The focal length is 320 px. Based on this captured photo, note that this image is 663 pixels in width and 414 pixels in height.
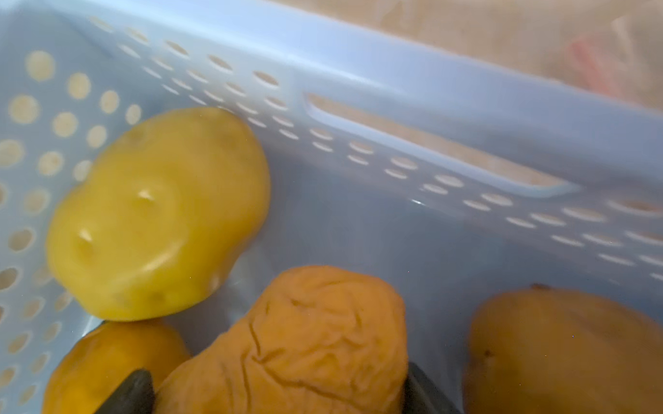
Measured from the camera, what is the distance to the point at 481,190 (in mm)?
107

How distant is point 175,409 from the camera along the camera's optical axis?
0.220ft

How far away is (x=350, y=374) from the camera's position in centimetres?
7.6

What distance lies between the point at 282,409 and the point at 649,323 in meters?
0.107

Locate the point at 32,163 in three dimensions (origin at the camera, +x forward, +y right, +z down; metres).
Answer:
(0.095, -0.103, -0.014)

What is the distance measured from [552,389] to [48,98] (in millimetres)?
173

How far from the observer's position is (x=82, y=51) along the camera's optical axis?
0.098 m

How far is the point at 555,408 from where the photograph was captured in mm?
98

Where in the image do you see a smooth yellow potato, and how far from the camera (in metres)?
(158, 213), 0.101 metres

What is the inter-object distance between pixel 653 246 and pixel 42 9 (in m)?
0.184

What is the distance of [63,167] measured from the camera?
107 mm

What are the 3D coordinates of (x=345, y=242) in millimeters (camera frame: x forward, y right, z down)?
(145, 4, 14)

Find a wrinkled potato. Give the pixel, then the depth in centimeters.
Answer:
[305, 324], 7.9 centimeters

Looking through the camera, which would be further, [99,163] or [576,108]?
[99,163]

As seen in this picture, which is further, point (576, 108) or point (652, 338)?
point (652, 338)

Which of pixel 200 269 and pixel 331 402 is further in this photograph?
pixel 200 269

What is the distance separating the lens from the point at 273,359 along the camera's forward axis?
0.241 feet

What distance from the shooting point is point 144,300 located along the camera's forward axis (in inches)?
4.22

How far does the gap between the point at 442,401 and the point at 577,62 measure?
13.8 cm
